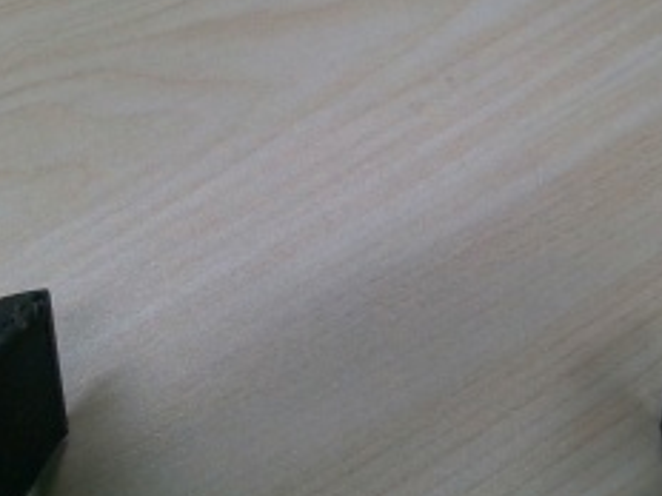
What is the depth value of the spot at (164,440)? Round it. ~4 inches
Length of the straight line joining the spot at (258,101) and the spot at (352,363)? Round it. ~2 inches
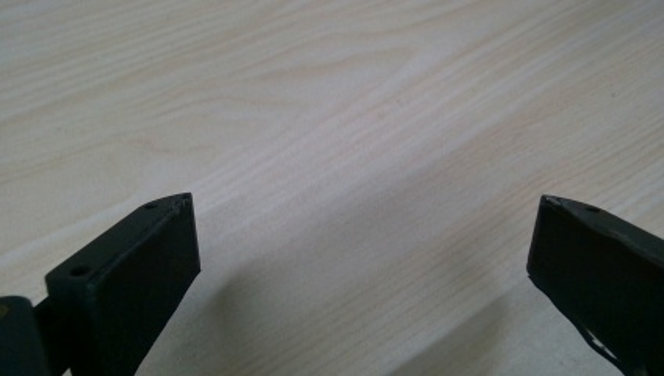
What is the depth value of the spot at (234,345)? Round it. ~4 inches
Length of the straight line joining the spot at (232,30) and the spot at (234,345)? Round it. ~5 inches
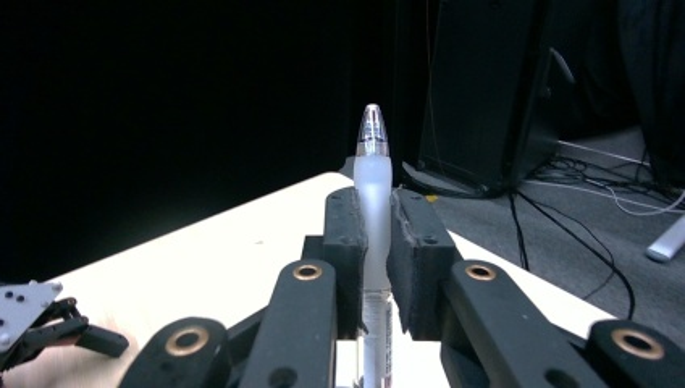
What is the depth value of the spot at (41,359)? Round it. ~14 inches
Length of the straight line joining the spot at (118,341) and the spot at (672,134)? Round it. ~89 inches
